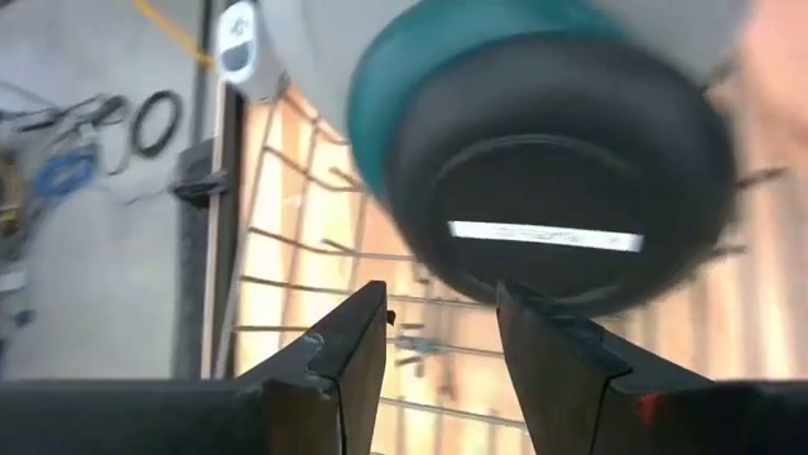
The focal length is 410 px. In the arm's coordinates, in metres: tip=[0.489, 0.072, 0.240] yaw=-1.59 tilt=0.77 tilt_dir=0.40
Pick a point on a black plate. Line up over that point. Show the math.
Black plate: pixel (556, 190)
Going straight down, the gripper lands at: (536, 352)
Offset right in the picture ≈ 0.032 m
Offset up in the picture ≈ 0.070 m
Picture right, in the arm's axes = (cos(yaw), sin(yaw)) = (cos(-1.59), sin(-1.59)) = (-0.019, -1.000)
Picture up, in the arm's axes = (-sin(yaw), cos(yaw)) = (1.000, -0.019)
Move = offset right × picture right + offset up × picture up = 0.032 × (-0.019, -1.000) + 0.070 × (1.000, -0.019) = (0.069, -0.033) m
Goal = tip + move = (0.489, 0.072) + (0.069, -0.033) = (0.558, 0.039) m
Distance to move = √(0.069² + (-0.033)²) = 0.076 m
Lined up already (within 0.02 m)? 0.076 ≥ 0.02, so no
